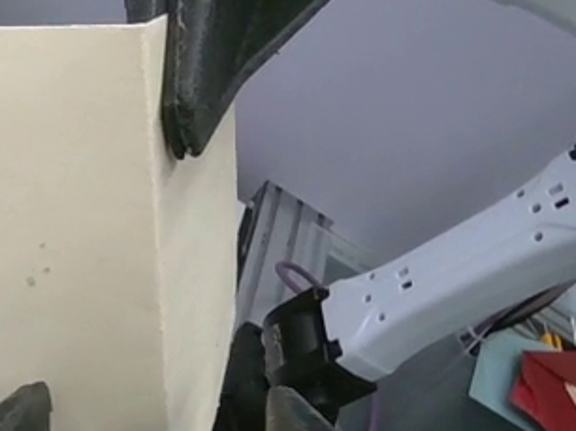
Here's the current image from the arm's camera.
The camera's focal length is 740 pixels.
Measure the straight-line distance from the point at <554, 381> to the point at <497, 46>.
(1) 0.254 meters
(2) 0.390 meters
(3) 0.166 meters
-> (2) 0.390 meters
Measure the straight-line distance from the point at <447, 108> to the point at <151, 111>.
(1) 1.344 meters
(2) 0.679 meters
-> (2) 0.679 meters
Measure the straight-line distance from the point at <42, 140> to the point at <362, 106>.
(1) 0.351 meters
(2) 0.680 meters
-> (2) 0.680 meters
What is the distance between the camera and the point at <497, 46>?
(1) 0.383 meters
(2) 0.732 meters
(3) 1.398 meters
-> (2) 0.732 meters
